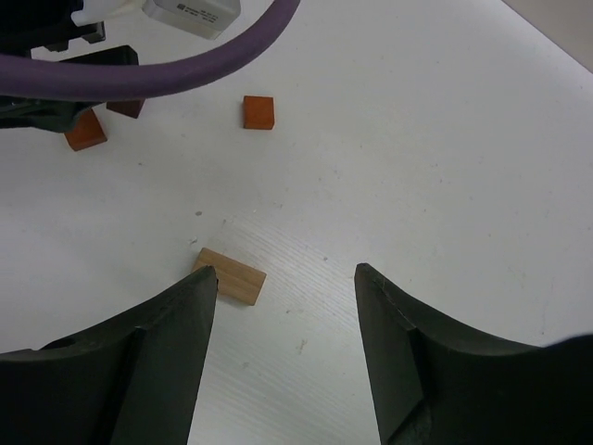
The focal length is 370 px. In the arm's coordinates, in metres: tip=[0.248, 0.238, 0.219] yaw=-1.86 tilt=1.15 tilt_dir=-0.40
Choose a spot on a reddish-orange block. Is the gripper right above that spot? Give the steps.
Reddish-orange block: pixel (258, 108)
Going straight down, the gripper lands at: (242, 299)
Error right in the picture ≈ 0.009 m
Error up in the picture ≈ 0.187 m
Picture right, in the arm's axes = (cos(yaw), sin(yaw)) = (cos(-1.86), sin(-1.86)) = (-0.285, -0.958)
Picture up, in the arm's axes = (-sin(yaw), cos(yaw)) = (0.958, -0.285)
Move = error right · picture right + error up · picture up = 0.009 · (-0.285, -0.958) + 0.187 · (0.958, -0.285) = (0.177, -0.062) m
Goal = tip + move = (0.248, 0.238) + (0.177, -0.062) = (0.425, 0.176) m
Distance to move = √(0.177² + (-0.062)²) = 0.188 m
Lined up (within 0.02 m)? 0.188 ≥ 0.02, so no
